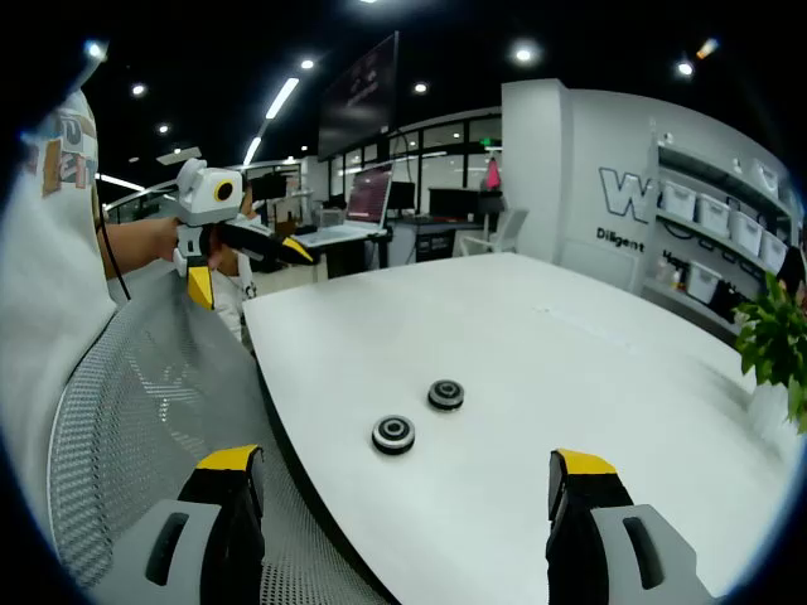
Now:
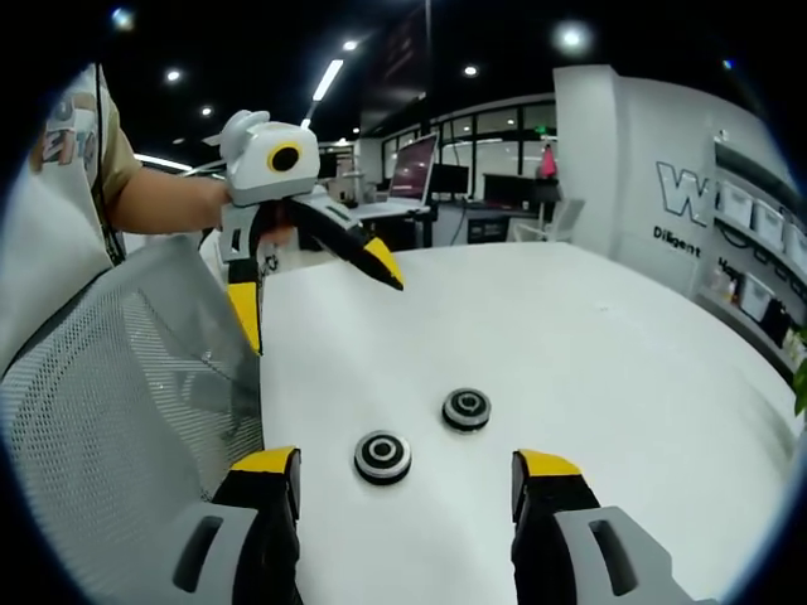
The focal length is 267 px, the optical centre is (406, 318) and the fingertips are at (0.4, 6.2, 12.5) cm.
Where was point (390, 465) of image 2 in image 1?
[401, 438]
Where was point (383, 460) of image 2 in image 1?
[396, 435]
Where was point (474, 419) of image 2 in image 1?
[453, 400]
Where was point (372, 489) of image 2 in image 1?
[388, 459]
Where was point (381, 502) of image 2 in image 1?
[396, 468]
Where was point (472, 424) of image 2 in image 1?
[451, 404]
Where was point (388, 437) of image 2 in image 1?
[398, 419]
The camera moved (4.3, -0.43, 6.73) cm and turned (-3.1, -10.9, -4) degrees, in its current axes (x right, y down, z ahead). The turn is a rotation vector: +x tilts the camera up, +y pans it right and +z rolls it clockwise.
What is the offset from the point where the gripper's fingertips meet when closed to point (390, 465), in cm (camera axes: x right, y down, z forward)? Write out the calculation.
Same point in image 1: (401, 438)
Lens distortion: significant, but it mostly cancels in the depth
With the camera's turn undone = (401, 438) rotated by (3.1, 10.9, 4) degrees = (444, 423)
Parallax in x = 444 − 390 = 54 px
Pixels from centre = 444 − 406 = 38 px
Depth = (focal length × move right − pixels from centre × move ahead) ÷ parallax = (267 × 4.3 − 38 × 6.73) ÷ 54 = (1148.1 − 255.74) ÷ 54 = 892.36 ÷ 54 = 16.5 cm
Right of the camera ≈ -1.1 cm
Down from the camera ≈ 10.1 cm
From the fingertips = (right, down, depth) − fingertips = (-1.1, 10.1, 16.5) − (0.4, 6.2, 12.5) = (-1.5, 3.9, 4.0) cm
Between the fingers? no
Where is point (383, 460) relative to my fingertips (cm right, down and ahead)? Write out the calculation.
Same point in image 1: (396, 435)
Lens distortion: small
With the camera's turn undone = (396, 435) rotated by (3.1, 10.9, 4) degrees = (439, 420)
Parallax in x = 439 − 383 = 56 px
Pixels from centre = 439 − 406 = 33 px
Depth = (focal length × move right − pixels from centre × move ahead) ÷ parallax = (267 × 4.3 − 33 × 6.73) ÷ 56 = (1148.1 − 222.09) ÷ 56 = 926.01 ÷ 56 = 16.5 cm
Right of the camera ≈ -1.6 cm
Down from the camera ≈ 9.7 cm
From the fingertips = (right, down, depth) − fingertips = (-1.6, 9.7, 16.5) − (0.4, 6.2, 12.5) = (-2.0, 3.5, 4.0) cm
Between the fingers? no
